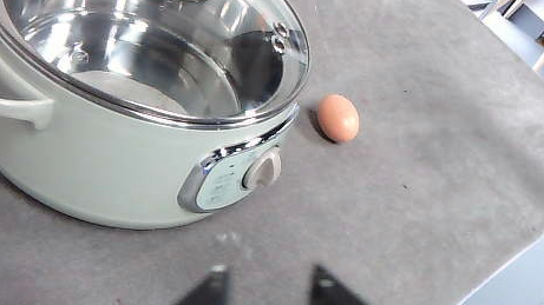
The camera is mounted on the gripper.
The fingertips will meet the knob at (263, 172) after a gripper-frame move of 5 millimeters left, 66 millimeters down and 261 millimeters forward.
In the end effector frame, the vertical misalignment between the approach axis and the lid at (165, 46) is 11 millimeters up.
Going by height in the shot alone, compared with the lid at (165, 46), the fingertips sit lower.
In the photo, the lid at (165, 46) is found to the left of the gripper.
